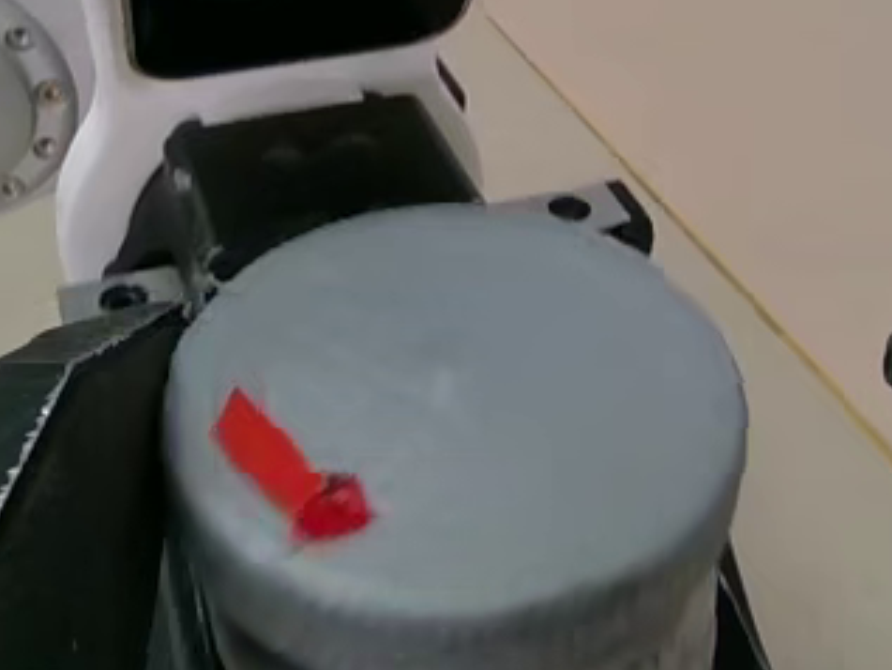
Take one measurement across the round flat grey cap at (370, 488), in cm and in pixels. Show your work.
Actual size: about 4.2 cm
Endpoints: (166, 454), (724, 549)
Apparent size = sqrt((724 - 166)^2 + (549 - 454)^2) = 566 px
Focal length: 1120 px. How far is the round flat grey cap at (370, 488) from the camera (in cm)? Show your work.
Depth = focal length * actual size / apparent size = 1120 * 4.2 / 566 = 8.3 cm
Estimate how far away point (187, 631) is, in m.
0.097
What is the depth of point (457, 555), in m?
0.075
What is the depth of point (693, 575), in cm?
8.1
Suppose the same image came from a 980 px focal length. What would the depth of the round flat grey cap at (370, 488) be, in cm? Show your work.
Depth = focal length * actual size / apparent size = 980 * 4.2 / 566 = 7.3 cm
